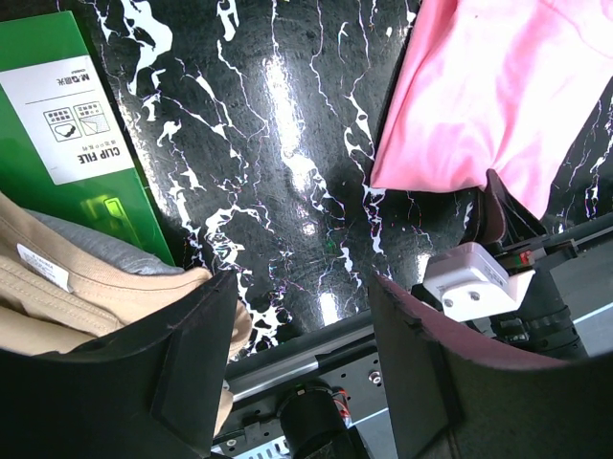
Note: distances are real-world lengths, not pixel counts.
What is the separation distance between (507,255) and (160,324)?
10.13 inches

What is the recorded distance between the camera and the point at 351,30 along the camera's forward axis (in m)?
0.277

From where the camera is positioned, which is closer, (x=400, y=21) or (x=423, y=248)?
(x=400, y=21)

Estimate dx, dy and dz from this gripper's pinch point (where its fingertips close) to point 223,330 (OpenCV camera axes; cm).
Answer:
(-2.7, 1.4, -2.2)

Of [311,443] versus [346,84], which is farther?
[311,443]

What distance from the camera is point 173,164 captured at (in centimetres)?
27.5

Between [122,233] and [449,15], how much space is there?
0.983 feet

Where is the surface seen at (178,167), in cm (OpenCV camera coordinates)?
(-9.6, -4.9, 27.7)

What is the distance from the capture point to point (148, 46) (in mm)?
240

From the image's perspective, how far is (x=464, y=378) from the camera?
2.48 inches

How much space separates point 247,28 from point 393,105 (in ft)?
0.414

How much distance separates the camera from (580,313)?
1.743ft

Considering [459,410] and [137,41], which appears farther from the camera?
[137,41]

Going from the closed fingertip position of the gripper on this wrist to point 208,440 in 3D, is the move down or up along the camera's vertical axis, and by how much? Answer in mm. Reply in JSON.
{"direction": "down", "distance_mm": 42}

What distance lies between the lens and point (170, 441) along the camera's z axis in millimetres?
80

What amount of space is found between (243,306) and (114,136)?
174 millimetres

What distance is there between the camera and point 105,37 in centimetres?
23.1

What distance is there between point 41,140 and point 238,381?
11.26 inches

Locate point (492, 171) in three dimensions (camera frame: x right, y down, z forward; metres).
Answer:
(0.174, -0.058, 0.350)

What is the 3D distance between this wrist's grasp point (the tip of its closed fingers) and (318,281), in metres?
0.215

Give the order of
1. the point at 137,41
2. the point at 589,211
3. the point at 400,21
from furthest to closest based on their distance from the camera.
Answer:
1. the point at 589,211
2. the point at 400,21
3. the point at 137,41

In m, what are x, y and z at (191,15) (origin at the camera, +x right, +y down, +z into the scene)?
(-0.076, -0.142, 0.241)

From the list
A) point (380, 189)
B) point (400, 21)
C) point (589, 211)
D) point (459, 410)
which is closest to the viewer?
point (459, 410)

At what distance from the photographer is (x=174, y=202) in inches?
11.30

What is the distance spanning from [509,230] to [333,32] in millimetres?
207

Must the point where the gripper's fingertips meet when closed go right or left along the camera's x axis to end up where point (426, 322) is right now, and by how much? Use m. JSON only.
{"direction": "right", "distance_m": 0.031}

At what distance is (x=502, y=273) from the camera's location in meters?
0.250
